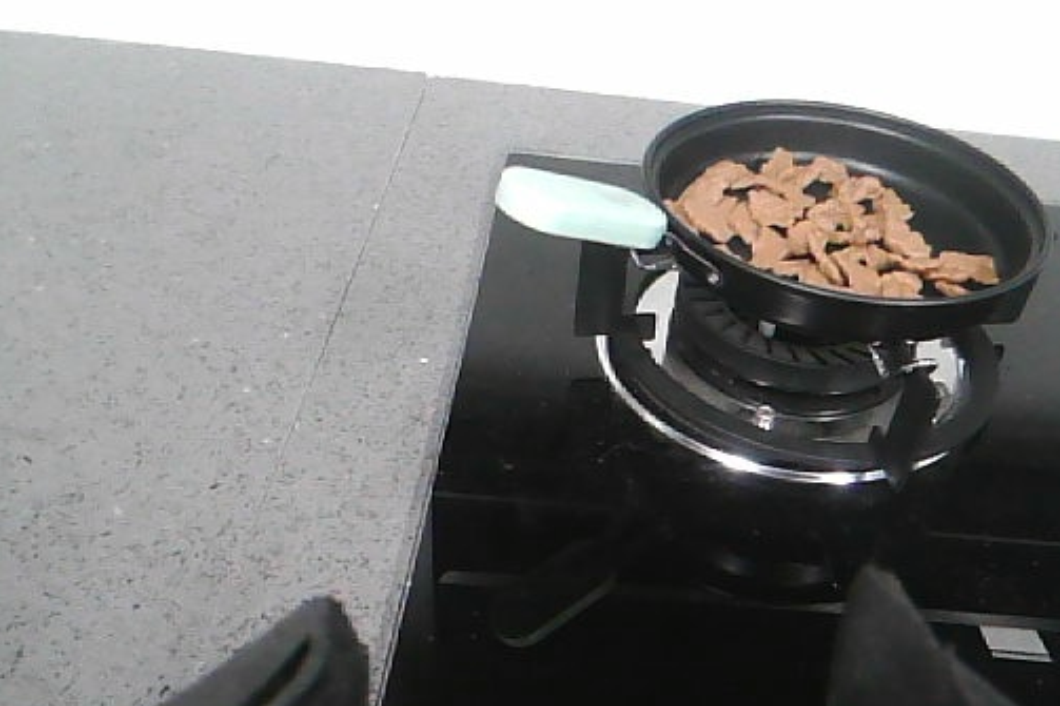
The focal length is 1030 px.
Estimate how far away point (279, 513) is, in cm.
38.1
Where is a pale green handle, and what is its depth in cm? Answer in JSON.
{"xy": [553, 203], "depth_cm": 32.4}
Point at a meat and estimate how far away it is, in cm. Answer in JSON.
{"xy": [820, 224], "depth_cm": 42.9}
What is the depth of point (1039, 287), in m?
0.546
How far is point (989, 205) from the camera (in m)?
0.445
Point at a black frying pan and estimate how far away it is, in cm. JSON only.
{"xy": [974, 207], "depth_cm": 45.1}
